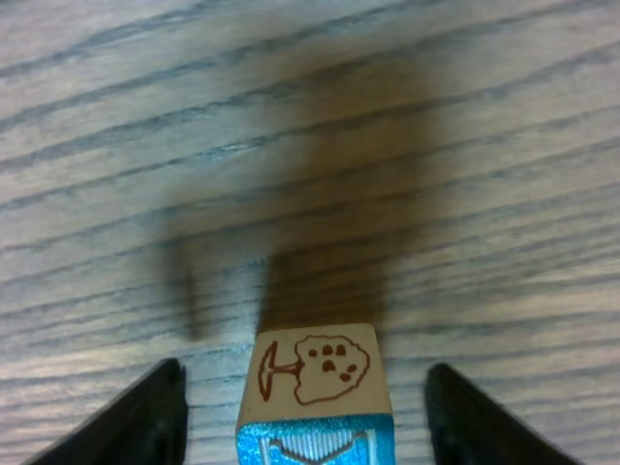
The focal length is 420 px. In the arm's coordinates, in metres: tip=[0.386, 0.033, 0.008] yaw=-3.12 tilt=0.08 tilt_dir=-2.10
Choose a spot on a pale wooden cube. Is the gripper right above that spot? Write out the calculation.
Pale wooden cube: pixel (315, 408)
Going straight down, the gripper lands at: (315, 384)
Offset right in the image ≈ -0.001 m
Offset up in the image ≈ 0.003 m
Image right, in the arm's axes = (cos(yaw), sin(yaw)) = (cos(-3.12), sin(-3.12)) = (-1.000, -0.022)
Image up, in the arm's axes = (-sin(yaw), cos(yaw)) = (0.022, -1.000)
Move = offset right * image right + offset up * image up = -0.001 * (-1.000, -0.022) + 0.003 * (0.022, -1.000) = (0.001, -0.003) m
Target = tip + move = (0.386, 0.033) + (0.001, -0.003) = (0.387, 0.030) m
Distance to move = sqrt(0.001^2 + (-0.003)^2) = 0.003 m
Lined up (within 0.02 m)? 0.003 < 0.02, so yes
